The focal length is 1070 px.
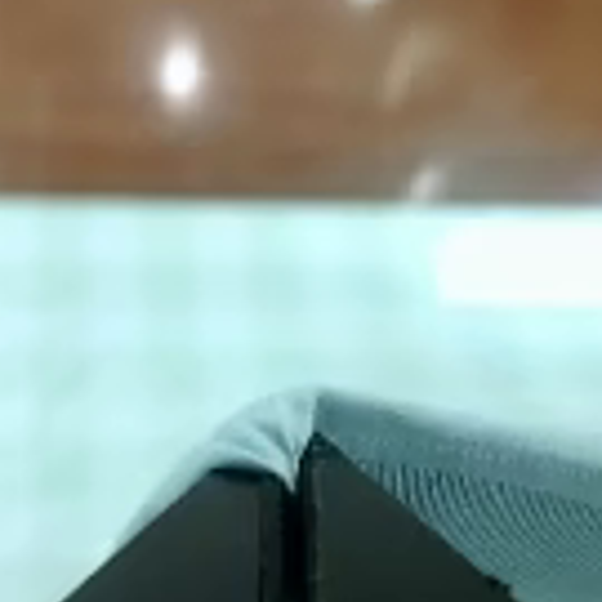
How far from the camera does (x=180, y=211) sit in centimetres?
80.7

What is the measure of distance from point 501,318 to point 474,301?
2.4 centimetres

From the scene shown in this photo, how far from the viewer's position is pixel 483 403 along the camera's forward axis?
75.3cm

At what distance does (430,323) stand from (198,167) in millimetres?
213

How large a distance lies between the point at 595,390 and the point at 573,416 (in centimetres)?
3.0

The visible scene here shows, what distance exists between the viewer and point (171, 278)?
2.534 feet

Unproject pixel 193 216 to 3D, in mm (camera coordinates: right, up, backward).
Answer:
(-80, 64, -806)

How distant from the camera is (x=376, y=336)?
0.770 meters

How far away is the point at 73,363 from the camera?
72.4 centimetres

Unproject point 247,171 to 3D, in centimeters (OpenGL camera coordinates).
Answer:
(-4.1, 10.0, -82.6)

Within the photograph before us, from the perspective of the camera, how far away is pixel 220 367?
73.8 cm

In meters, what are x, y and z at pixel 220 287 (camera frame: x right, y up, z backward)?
(-0.058, 0.010, -0.774)

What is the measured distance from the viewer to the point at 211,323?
756 millimetres

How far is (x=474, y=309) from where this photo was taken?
794 millimetres

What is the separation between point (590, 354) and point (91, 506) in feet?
1.229

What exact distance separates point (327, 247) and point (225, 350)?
0.397 ft

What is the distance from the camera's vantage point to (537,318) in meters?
0.797

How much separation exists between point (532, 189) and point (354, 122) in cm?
15.9
